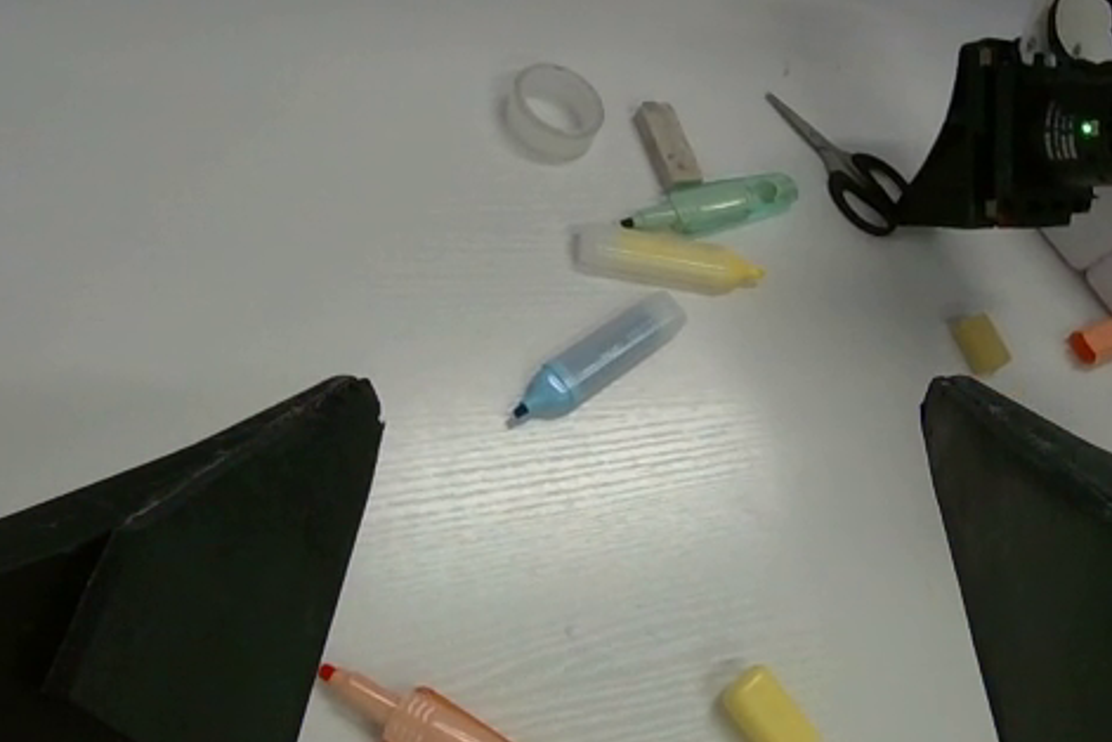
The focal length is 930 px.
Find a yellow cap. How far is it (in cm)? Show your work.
Pixel: (785, 738)
Edge pixels: (749, 738), (793, 703)
Apparent size = sqrt((793 - 749)**2 + (738 - 703)**2) = 56 px
Actual size ~ 2.3 cm
Distance = focal length * actual size / apparent size = 930 * 2.3 / 56 = 38.2 cm
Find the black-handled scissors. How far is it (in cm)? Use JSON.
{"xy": [870, 185], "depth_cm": 57.0}
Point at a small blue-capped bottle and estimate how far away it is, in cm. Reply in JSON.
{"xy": [622, 343], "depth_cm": 43.8}
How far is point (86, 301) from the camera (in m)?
0.363
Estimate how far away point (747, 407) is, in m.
0.461
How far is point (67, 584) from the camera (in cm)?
7.7
